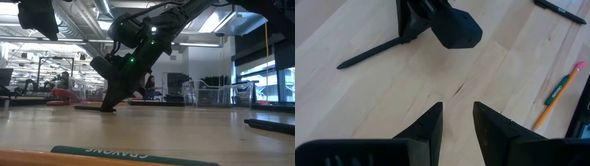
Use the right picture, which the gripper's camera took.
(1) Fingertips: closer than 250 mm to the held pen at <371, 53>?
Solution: yes
